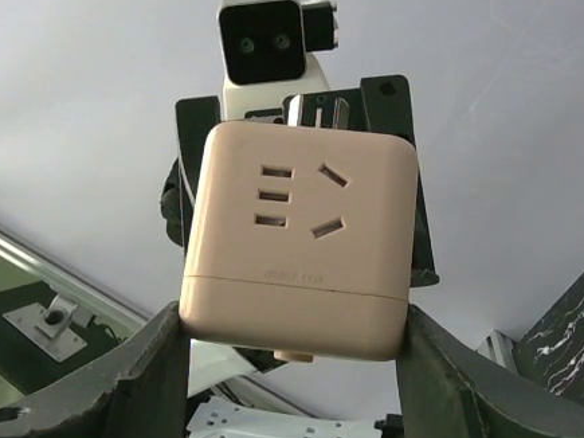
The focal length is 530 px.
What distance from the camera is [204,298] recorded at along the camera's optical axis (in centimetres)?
12.5

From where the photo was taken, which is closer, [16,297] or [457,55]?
[457,55]

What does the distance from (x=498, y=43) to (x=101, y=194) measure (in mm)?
574

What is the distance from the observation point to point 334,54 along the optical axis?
65.4 cm

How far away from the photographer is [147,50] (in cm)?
69.8

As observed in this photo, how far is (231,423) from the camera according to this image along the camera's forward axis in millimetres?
504

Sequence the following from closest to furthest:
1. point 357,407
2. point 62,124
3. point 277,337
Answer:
1. point 277,337
2. point 62,124
3. point 357,407

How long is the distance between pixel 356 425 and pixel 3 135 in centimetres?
65.4

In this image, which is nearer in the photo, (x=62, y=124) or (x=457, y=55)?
(x=457, y=55)

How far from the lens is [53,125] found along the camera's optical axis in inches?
30.00

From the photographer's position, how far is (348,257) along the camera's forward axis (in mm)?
127

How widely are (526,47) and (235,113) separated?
0.467 meters

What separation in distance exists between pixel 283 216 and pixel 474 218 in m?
0.607

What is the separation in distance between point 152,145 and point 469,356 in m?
0.694

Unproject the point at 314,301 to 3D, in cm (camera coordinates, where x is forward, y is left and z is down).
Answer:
(12.4, -0.5, 2.0)

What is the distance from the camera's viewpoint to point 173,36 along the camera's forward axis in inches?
26.97

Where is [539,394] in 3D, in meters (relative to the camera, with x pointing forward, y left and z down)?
(0.081, -0.039, 0.028)

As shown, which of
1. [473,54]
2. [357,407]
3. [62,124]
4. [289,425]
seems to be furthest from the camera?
[357,407]

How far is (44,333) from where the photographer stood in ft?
2.733

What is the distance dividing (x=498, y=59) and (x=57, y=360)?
2.473 ft

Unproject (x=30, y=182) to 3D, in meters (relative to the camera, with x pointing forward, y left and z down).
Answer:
(0.804, 0.397, -0.055)

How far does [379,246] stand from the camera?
0.420ft

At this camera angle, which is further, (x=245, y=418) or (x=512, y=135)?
(x=512, y=135)
